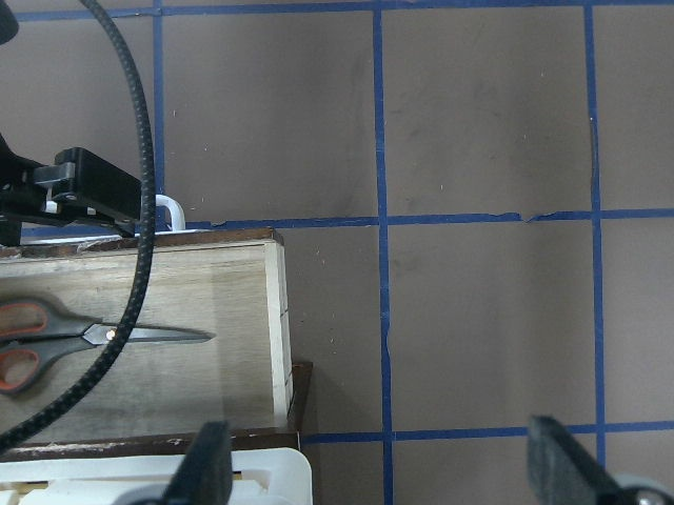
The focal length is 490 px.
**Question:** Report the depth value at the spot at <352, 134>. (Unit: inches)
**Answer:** 21.3

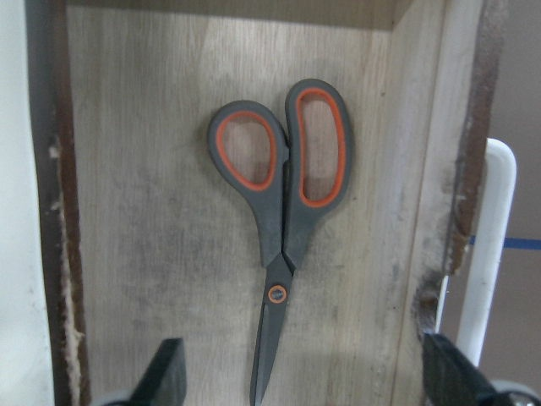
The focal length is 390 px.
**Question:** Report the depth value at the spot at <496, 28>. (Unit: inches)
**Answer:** 6.2

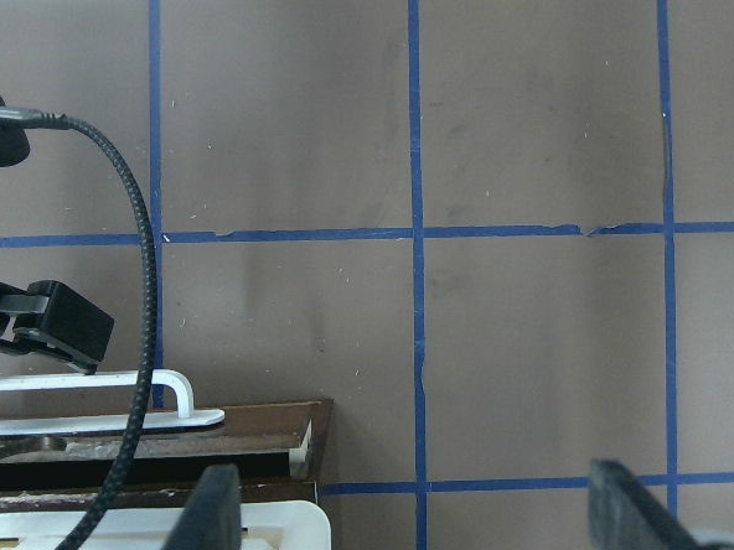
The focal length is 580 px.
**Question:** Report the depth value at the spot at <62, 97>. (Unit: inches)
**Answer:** 21.0

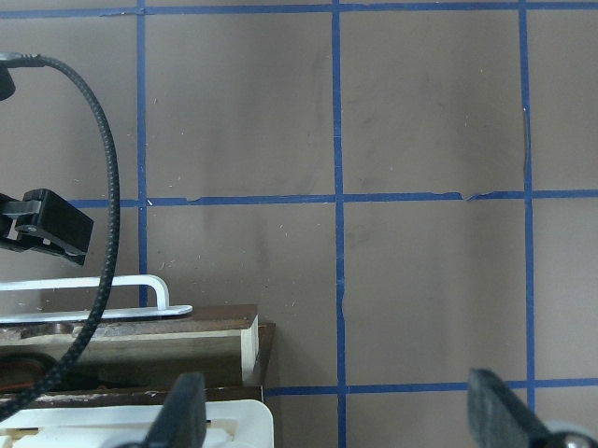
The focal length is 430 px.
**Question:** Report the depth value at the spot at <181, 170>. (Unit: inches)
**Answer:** 21.2

